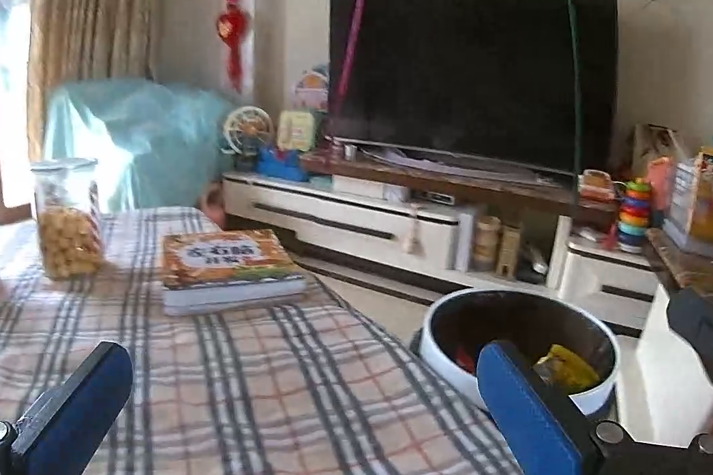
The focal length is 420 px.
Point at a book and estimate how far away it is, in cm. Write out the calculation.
Pixel: (213, 269)
Edges: (162, 276), (297, 266)
Size in pixels = √((297 − 162)² + (276 − 266)²) = 135 px
Actual size ≈ 15.9 cm
Distance from the camera = focal length × actual size / size in pixels = 420 × 15.9 / 135 = 49.5 cm
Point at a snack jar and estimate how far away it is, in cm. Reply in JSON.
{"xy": [65, 189], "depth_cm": 47.2}
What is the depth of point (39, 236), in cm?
47.4
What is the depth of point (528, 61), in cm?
126.6
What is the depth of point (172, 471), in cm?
23.0
